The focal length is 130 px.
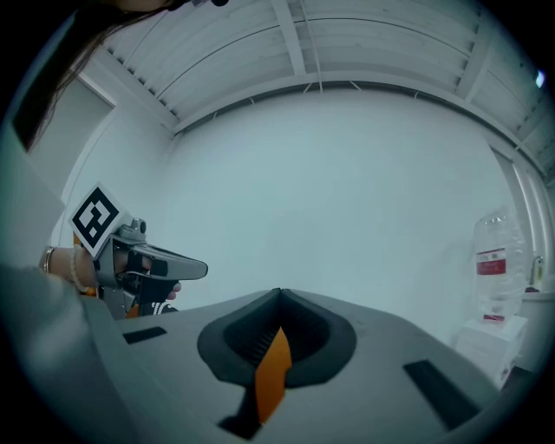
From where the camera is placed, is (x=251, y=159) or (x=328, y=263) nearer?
(x=328, y=263)

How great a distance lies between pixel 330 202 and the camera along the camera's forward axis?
2.180ft

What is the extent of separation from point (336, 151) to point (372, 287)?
2.627 ft

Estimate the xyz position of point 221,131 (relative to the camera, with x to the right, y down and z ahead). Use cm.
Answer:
(-64.6, -101.5, 122.5)

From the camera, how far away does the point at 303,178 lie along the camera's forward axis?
754 millimetres

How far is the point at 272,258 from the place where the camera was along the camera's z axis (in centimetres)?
65.9

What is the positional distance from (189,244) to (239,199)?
0.52 meters

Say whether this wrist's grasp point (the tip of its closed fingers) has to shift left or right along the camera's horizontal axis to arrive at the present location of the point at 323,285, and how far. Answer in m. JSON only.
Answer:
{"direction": "right", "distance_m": 0.207}

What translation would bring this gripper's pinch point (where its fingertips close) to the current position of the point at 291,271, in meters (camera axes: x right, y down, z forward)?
(0.066, 0.187, 0.507)

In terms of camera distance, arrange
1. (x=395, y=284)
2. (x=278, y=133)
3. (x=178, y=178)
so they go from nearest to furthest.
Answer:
(x=395, y=284) → (x=278, y=133) → (x=178, y=178)

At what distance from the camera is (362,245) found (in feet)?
1.83

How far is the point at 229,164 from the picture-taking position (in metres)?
0.99

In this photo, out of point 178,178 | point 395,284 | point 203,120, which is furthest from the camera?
point 203,120

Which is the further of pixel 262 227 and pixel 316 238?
pixel 262 227

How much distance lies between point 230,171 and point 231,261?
0.68m

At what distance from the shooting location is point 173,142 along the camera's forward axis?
1.52 metres

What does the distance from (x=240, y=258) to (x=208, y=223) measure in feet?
1.25

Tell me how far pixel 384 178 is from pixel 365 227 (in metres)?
0.33

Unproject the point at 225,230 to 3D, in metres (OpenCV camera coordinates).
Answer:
(-0.348, 0.050, 0.802)

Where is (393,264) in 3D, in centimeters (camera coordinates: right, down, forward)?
(53.1, 19.5, 48.7)

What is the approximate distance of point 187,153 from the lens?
4.324 feet

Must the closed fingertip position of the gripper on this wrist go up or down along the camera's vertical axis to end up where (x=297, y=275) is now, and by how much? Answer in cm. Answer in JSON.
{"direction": "down", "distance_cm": 20.0}

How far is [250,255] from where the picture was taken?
0.70m

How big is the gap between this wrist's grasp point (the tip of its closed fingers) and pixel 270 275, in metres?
0.57

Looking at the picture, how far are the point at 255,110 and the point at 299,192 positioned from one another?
3.993ft

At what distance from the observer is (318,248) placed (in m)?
0.61

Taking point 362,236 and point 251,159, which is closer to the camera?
point 362,236
